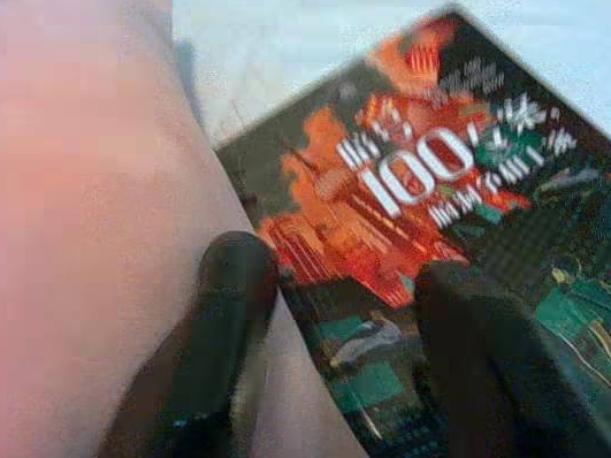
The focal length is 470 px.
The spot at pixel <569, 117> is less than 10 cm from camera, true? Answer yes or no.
No.
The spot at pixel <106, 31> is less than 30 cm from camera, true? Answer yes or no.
Yes.
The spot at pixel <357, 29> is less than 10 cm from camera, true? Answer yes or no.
No.
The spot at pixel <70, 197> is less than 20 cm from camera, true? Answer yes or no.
Yes.
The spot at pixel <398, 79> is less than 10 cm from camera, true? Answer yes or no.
No.
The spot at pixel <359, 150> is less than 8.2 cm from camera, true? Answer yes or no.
No.
